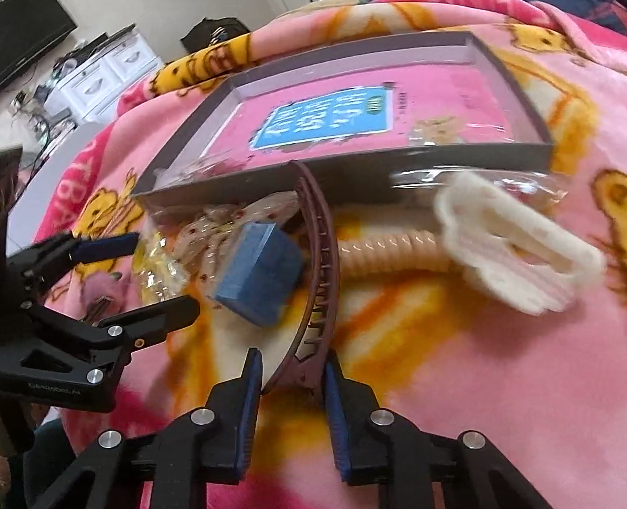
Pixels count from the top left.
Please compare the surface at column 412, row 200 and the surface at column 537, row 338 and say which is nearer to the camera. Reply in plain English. Looks like the surface at column 537, row 338.
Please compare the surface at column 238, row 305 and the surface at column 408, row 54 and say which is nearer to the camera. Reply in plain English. Looks like the surface at column 238, row 305.
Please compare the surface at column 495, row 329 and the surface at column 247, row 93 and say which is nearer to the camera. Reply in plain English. Looks like the surface at column 495, row 329.
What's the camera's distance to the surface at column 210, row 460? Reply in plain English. Looks like 0.058 m.
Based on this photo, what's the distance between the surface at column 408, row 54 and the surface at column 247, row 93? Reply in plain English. About 0.208 m apart.
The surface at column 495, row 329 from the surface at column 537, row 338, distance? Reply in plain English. Close to 0.020 m.
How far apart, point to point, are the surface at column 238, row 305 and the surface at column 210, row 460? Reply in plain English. roughly 0.079 m
